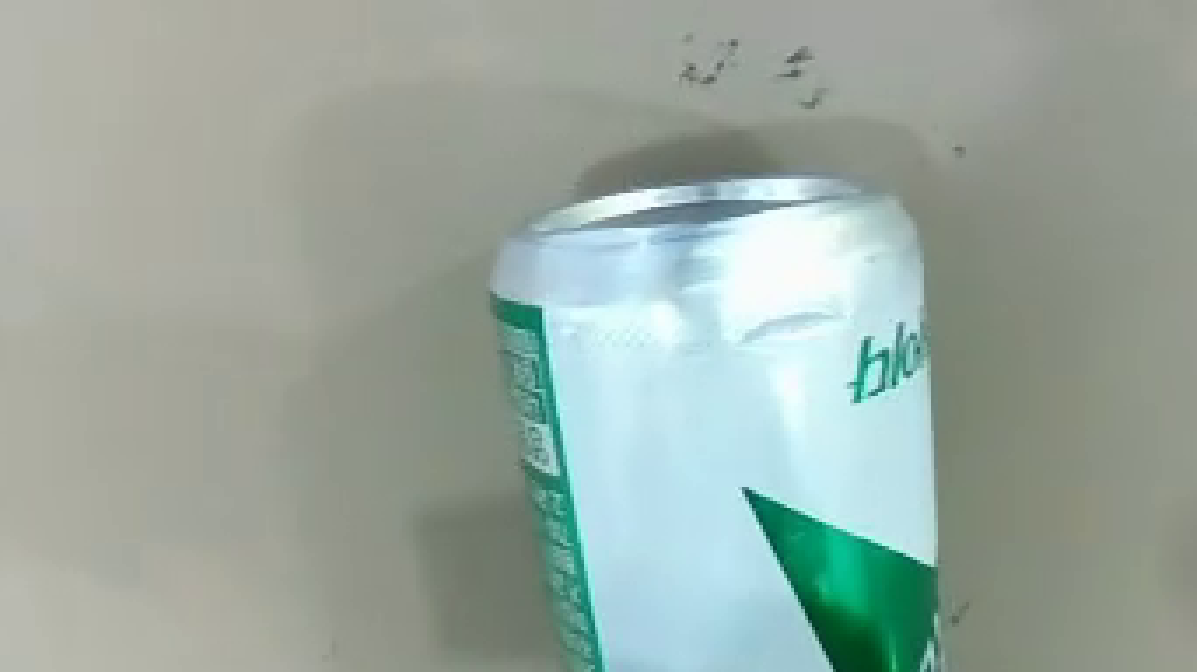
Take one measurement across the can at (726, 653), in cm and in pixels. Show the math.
Real span: about 4.7 cm
Opposite edges: (568, 665), (941, 637)
Span in the image = sqrt((941 - 568)^2 + (665 - 637)^2) = 374 px
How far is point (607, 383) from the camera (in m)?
0.135
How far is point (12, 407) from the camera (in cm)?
19.4
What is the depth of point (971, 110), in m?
0.170
